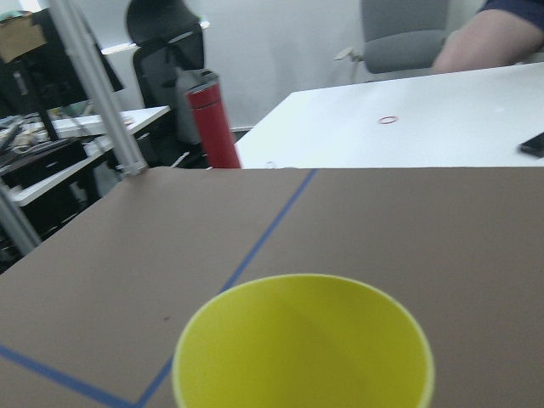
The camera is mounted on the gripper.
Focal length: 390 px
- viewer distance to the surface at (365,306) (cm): 13.8
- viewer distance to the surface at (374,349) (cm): 13.5
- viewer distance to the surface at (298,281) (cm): 14.5
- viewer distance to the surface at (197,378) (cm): 12.1
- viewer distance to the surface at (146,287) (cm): 47.0
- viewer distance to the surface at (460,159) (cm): 62.2
